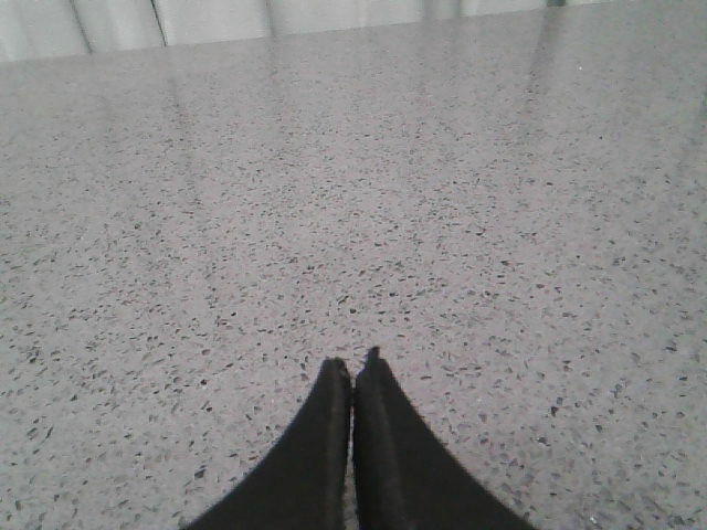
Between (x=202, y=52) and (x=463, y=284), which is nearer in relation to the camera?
(x=463, y=284)

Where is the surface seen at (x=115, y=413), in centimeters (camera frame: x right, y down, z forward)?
(-7.3, 5.2, 16.9)

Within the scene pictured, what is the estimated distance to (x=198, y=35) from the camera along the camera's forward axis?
54.1cm

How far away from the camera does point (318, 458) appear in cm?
7.6

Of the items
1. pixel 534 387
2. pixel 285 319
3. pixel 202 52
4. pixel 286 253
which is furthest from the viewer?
pixel 202 52

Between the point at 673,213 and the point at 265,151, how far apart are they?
0.699 ft

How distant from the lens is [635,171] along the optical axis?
0.896 ft

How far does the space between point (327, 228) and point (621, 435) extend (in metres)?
0.14

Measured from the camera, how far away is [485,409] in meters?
0.16

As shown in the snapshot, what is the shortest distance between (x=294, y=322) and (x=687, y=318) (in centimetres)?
13.6

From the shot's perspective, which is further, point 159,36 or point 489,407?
point 159,36

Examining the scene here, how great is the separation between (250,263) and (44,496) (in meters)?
0.11

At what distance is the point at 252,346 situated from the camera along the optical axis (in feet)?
0.62

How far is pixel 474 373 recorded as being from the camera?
0.17 m

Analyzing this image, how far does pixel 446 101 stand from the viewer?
37.2 centimetres

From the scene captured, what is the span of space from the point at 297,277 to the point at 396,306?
0.04 meters

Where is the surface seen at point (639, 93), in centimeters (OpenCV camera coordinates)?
(18.6, -9.8, 35.9)

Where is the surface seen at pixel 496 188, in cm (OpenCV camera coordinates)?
(7.0, -2.7, 26.9)

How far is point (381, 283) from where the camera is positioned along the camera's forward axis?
21.3 cm

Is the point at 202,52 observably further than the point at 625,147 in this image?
Yes

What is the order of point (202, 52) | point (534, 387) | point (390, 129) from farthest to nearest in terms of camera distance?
point (202, 52) > point (390, 129) > point (534, 387)

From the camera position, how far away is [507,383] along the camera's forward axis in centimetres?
16.9

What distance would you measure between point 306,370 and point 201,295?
61mm
